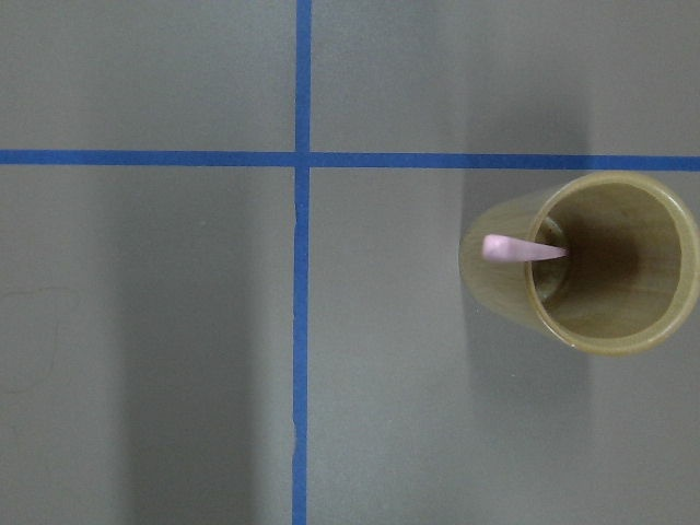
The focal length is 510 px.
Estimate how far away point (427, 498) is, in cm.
35.5
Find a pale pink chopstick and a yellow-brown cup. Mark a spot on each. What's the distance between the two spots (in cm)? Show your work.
Pale pink chopstick: pixel (524, 249), depth ≈ 22.7 cm
Yellow-brown cup: pixel (597, 264), depth ≈ 30.8 cm
Difference in the image plane ≈ 7.3 cm
Depth difference = 30.8 - 22.7 = 8.1 cm
Straight-line distance = √(difference in the image plane² + depth difference²) = √(7.3² + 8.1²) = 10.9 cm
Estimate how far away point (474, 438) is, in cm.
35.4
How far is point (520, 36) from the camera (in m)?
0.344
